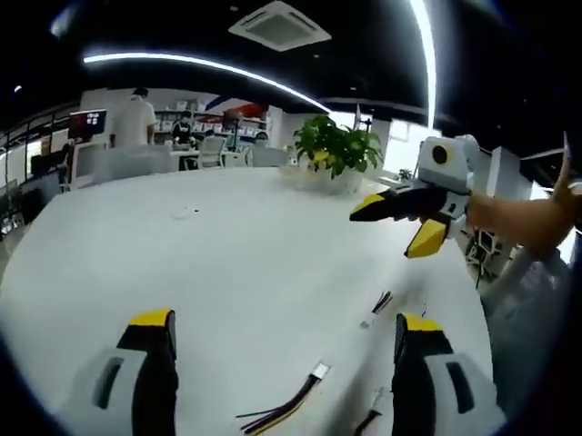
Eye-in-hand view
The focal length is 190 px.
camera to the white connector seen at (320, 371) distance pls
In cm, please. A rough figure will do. About 12 cm.
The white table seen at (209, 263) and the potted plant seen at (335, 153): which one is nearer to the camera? The white table.
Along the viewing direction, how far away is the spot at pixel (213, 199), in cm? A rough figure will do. About 48 cm.
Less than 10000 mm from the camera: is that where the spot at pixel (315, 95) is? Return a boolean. True
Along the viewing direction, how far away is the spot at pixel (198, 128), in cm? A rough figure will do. About 442 cm.
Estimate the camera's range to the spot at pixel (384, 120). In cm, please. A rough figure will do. About 474 cm.
